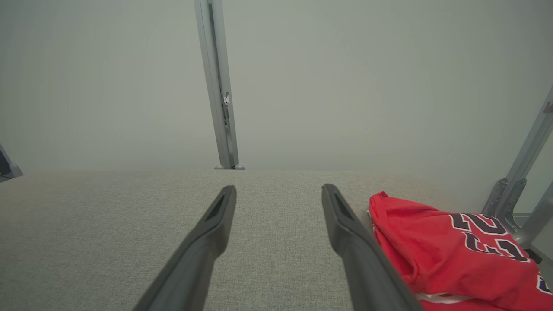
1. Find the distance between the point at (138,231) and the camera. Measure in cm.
approximately 30.9 cm
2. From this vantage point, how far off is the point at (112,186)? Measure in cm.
approximately 43.6 cm
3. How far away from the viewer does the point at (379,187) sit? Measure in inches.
approximately 17.1 in
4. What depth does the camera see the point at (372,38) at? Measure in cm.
approximately 58.8 cm
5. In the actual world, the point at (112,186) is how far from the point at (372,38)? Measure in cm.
approximately 75.0 cm
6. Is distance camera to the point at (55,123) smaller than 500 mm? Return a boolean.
false
